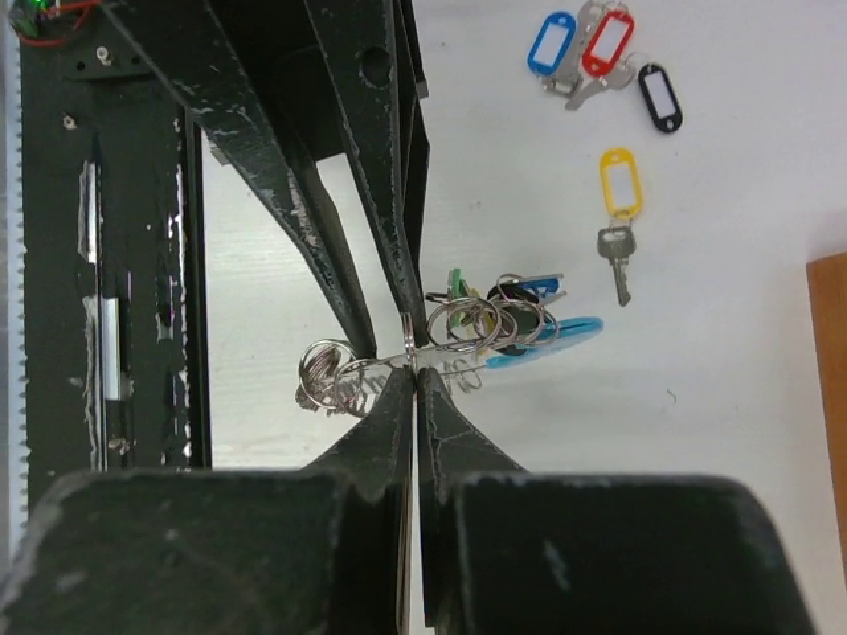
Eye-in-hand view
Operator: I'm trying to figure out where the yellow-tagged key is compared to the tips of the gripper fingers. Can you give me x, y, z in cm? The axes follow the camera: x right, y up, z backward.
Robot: (13.1, 10.5, -19.2)
